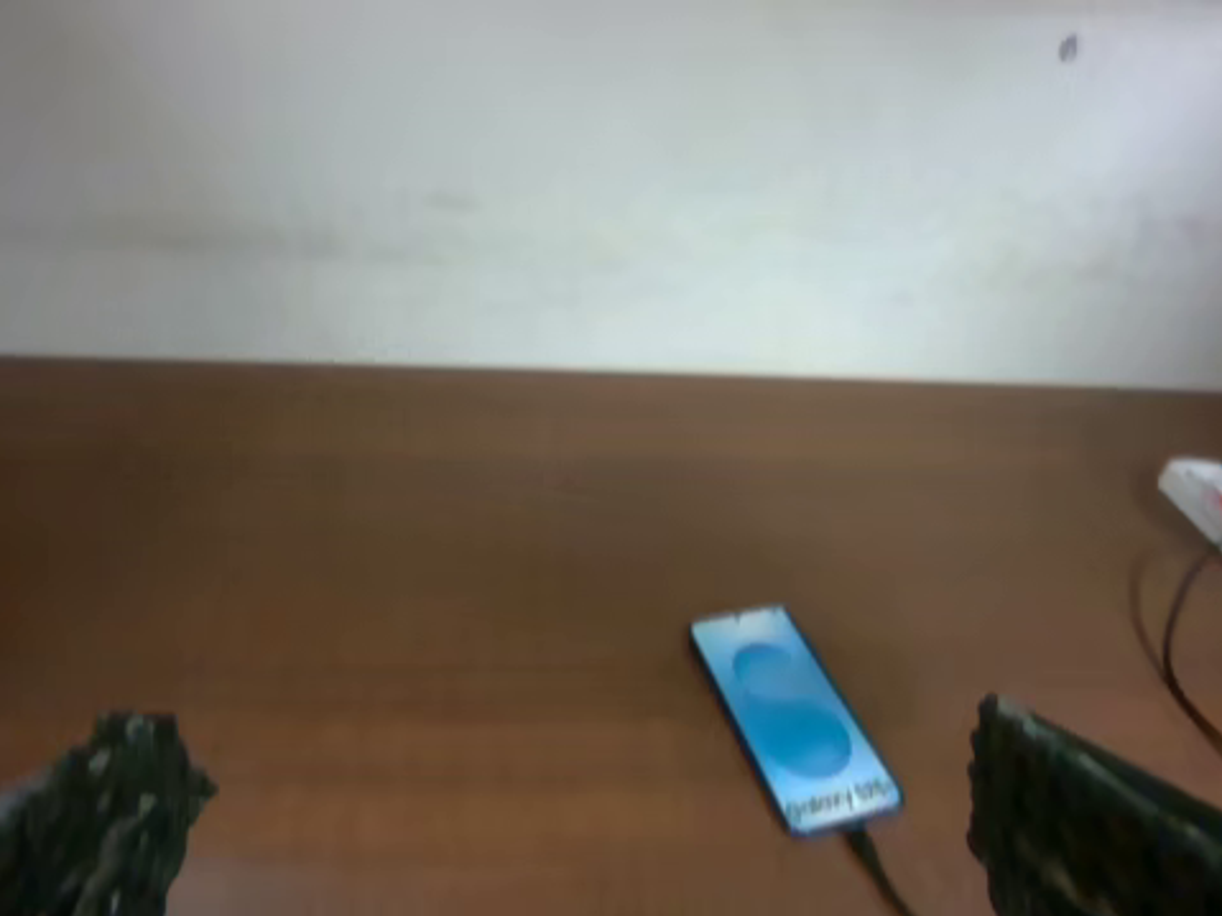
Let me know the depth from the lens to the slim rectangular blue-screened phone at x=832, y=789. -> 47.6 centimetres
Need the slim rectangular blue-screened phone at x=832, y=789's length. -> 15.6 centimetres
